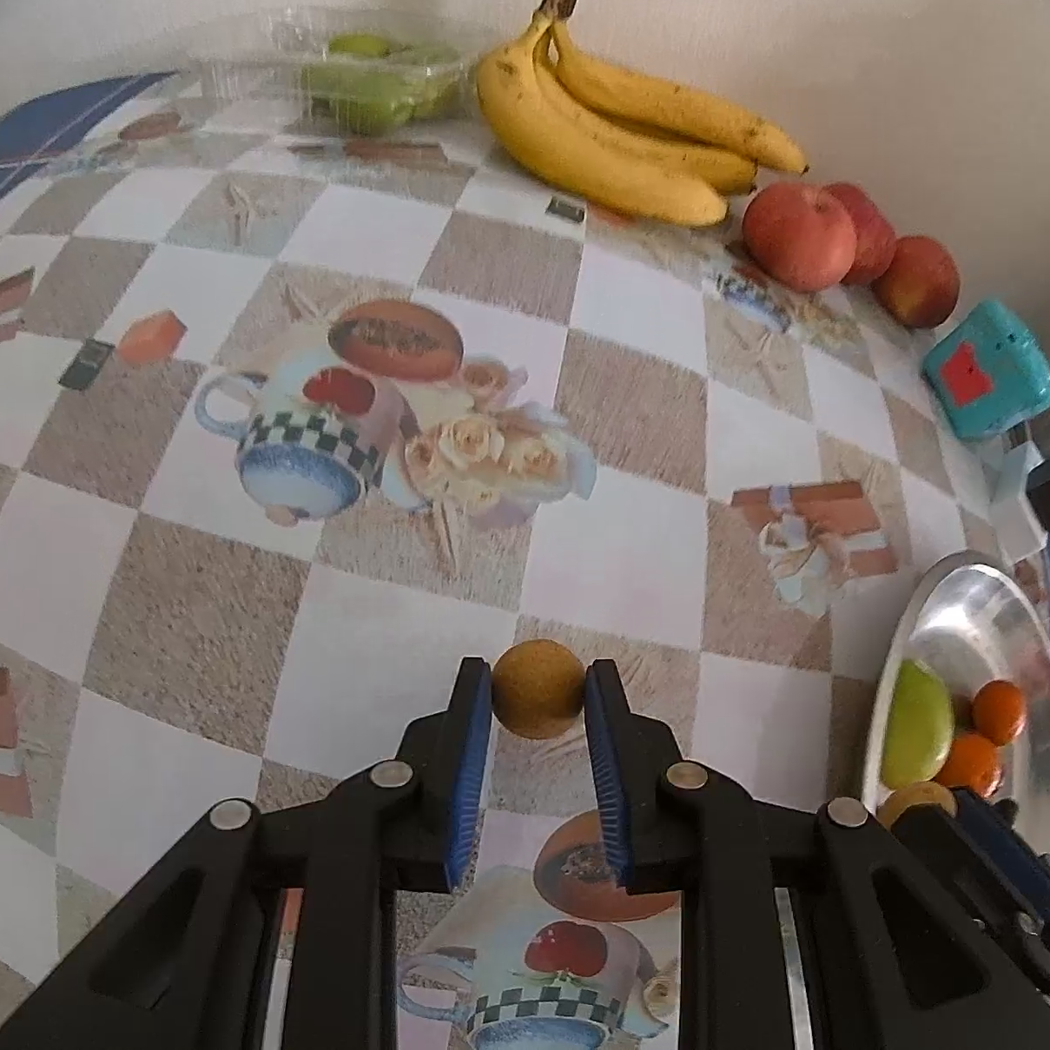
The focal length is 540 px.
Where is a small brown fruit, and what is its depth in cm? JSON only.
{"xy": [538, 690], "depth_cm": 12.2}
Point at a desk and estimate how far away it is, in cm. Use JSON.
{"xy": [245, 582], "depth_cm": 14.5}
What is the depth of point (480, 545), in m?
0.170
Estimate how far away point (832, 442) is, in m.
0.236
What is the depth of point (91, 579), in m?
0.129
